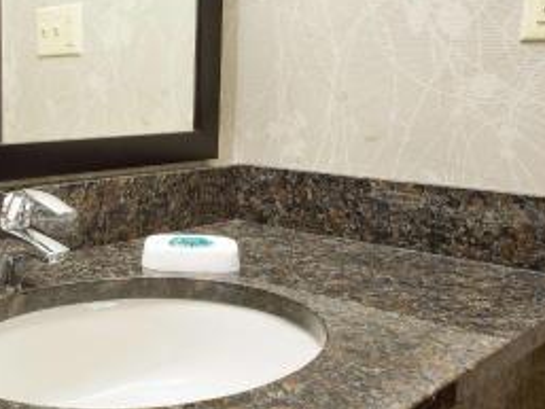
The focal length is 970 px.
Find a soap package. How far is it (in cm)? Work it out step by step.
Pixel: (191, 255)
Edges: (143, 253), (240, 259)
Apparent size = √((240 - 143)² + (259 - 253)²) = 97 px
Real size ≈ 11.2 cm
Depth = focal length · real size / apparent size = 970 · 11.2 / 97 = 112.0 cm
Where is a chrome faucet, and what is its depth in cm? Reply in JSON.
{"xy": [28, 234], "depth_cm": 104.1}
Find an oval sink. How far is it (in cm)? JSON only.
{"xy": [130, 342], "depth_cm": 110.0}
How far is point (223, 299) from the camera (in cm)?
108.1
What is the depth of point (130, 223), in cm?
125.6
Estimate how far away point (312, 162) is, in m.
1.332
